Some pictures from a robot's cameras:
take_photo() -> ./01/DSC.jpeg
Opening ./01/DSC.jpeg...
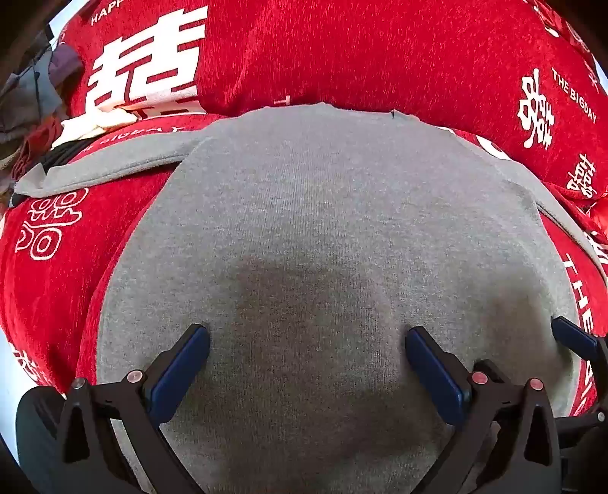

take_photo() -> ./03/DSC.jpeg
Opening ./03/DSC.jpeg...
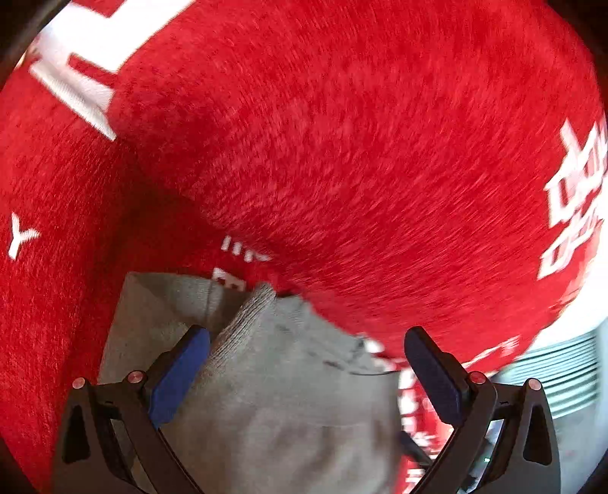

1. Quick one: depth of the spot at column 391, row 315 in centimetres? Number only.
23.2
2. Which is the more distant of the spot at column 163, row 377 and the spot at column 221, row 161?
spot at column 221, row 161
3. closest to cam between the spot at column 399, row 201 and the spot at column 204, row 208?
spot at column 399, row 201
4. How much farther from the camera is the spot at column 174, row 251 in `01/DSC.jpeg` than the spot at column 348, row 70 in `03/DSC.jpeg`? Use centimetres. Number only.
4.5
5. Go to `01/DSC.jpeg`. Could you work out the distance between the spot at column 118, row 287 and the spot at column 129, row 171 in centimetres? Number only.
17.8
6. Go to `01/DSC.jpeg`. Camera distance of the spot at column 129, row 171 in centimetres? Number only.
21.0
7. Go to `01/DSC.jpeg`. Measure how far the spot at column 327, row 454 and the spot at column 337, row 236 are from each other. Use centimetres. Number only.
12.3
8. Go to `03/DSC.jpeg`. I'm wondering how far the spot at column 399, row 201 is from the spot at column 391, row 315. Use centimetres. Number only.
13.7
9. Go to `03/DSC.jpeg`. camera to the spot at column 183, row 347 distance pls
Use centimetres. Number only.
8.7
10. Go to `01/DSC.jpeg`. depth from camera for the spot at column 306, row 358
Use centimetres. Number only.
10.5
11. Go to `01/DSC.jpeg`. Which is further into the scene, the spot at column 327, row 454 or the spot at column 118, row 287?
spot at column 118, row 287
